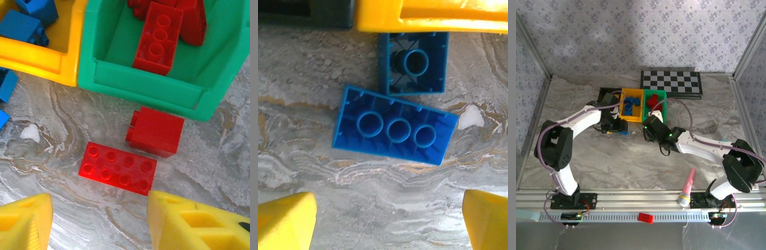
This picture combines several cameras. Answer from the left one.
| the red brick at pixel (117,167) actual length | 0.063 m |
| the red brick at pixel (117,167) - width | 0.031 m |
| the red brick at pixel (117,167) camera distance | 0.175 m |
